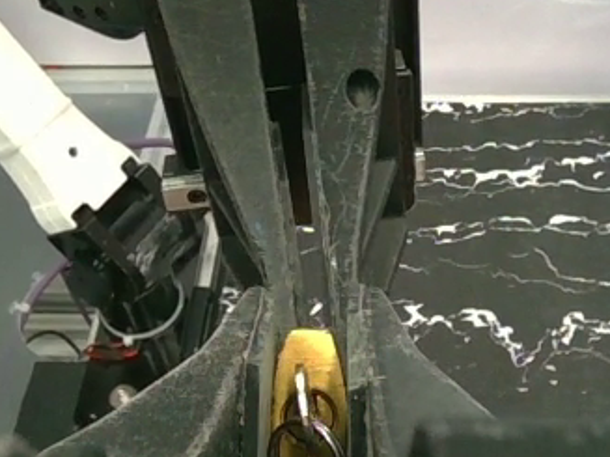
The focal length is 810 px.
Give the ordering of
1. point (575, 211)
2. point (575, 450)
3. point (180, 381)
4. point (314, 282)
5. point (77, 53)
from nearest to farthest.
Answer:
1. point (575, 450)
2. point (180, 381)
3. point (314, 282)
4. point (575, 211)
5. point (77, 53)

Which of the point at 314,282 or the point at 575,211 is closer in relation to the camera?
the point at 314,282

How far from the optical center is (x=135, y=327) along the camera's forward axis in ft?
1.966

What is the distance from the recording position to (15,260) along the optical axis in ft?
2.311

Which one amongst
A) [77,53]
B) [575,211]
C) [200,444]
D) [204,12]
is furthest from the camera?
[77,53]

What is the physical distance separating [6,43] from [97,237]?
13.0 cm

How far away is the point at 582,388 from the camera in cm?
57.7

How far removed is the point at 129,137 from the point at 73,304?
0.201m

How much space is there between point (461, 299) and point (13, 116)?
353 mm

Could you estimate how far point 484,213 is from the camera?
0.690 meters

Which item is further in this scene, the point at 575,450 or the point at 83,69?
the point at 83,69

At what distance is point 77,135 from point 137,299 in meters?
0.124

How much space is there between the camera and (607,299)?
0.622m

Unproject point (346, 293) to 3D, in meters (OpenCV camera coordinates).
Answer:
(0.010, 0.015, 0.186)

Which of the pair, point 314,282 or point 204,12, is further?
point 314,282

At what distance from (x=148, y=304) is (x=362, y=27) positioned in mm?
439

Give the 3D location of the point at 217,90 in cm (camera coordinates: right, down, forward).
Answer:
(-2.0, -3.2, 19.0)

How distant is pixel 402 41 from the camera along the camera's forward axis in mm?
216

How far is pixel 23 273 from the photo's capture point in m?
0.696

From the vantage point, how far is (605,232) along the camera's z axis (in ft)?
2.181

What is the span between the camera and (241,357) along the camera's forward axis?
10.6 cm

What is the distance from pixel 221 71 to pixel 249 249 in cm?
4.3

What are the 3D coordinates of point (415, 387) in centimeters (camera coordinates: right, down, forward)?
(1.3, 1.8, 9.3)
